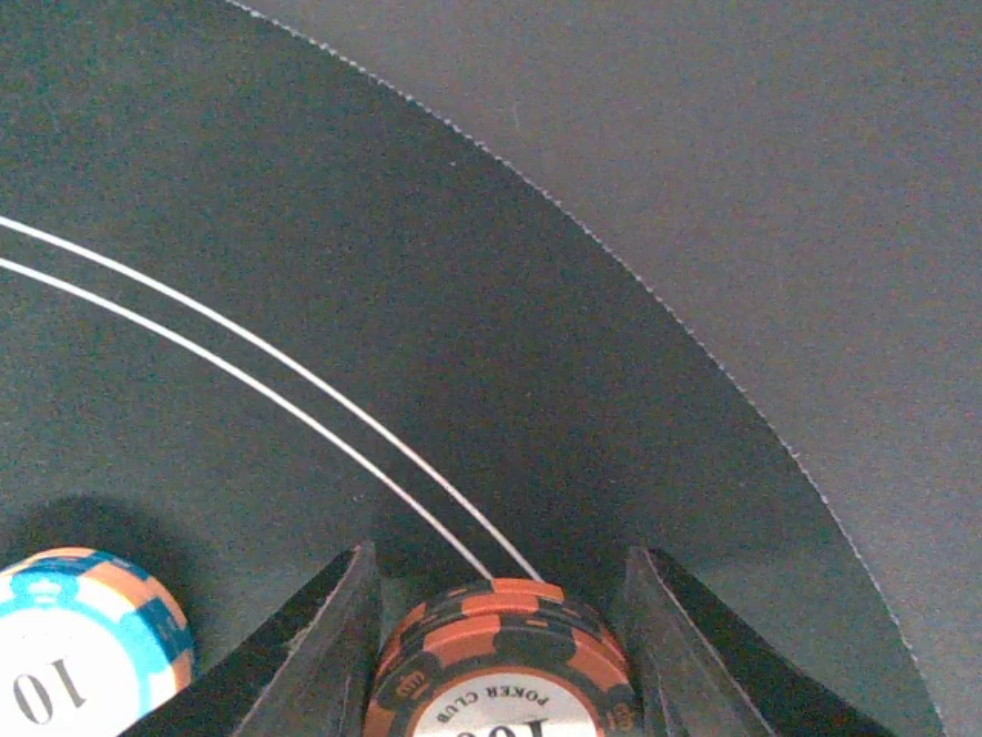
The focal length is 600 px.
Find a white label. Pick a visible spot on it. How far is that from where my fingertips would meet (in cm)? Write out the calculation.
Where the fingertips would meet: at (502, 579), depth ≈ 9.6 cm
White label: at (496, 705), depth ≈ 7.7 cm
Ahead = object depth - fingertip depth = 7.7 - 9.6 = -1.9 cm
Right of the fingertips ≈ -0.1 cm
Down from the fingertips ≈ 1.0 cm
Straight-line distance = √(ahead² + right² + down²) = √((-1.9)² + (-0.1)² + 1.0²) = 2.1 cm
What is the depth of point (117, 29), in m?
0.092
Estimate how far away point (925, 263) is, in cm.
9.8
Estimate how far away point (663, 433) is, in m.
0.099
